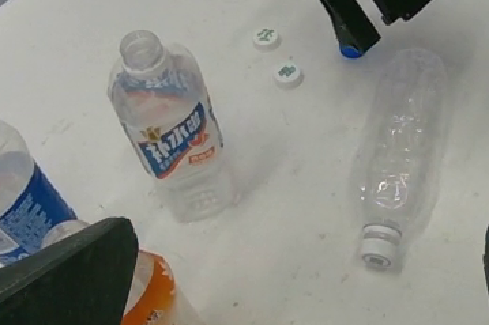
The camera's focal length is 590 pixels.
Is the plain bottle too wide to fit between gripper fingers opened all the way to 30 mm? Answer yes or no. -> Yes.
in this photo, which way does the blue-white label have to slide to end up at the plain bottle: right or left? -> right
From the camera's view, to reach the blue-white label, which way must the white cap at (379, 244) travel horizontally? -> left
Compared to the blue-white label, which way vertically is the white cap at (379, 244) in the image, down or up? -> down
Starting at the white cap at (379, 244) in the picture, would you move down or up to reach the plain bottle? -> up
